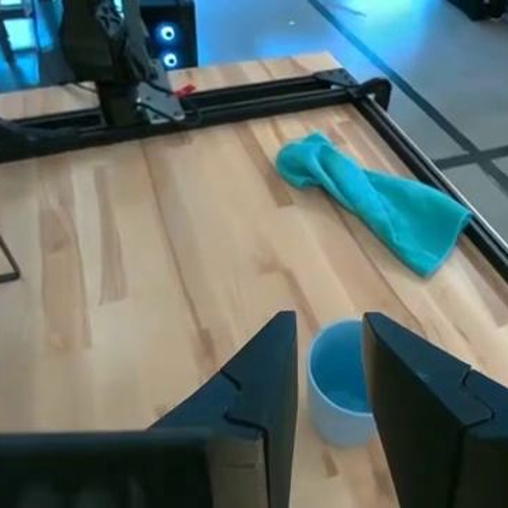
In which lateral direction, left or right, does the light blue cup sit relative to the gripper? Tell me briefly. Right, that's it.
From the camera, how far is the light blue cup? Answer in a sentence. The camera is 317 mm from the light blue cup.
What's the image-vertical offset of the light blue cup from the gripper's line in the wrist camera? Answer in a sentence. Jog 160 mm down.
